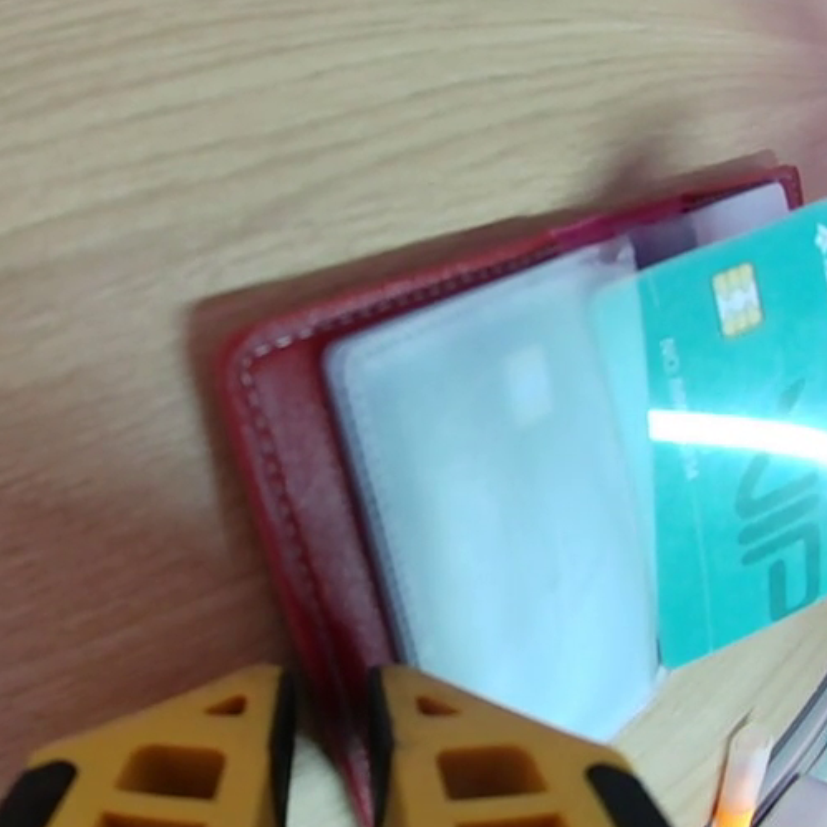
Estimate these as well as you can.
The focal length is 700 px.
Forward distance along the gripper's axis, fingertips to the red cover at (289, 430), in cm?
roughly 1.3 cm

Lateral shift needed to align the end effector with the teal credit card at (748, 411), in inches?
2.9 in to the right

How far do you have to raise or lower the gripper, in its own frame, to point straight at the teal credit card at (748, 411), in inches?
1.0 in up

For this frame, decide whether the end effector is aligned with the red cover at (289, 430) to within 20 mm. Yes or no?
no

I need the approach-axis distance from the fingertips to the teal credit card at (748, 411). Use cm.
roughly 3.1 cm

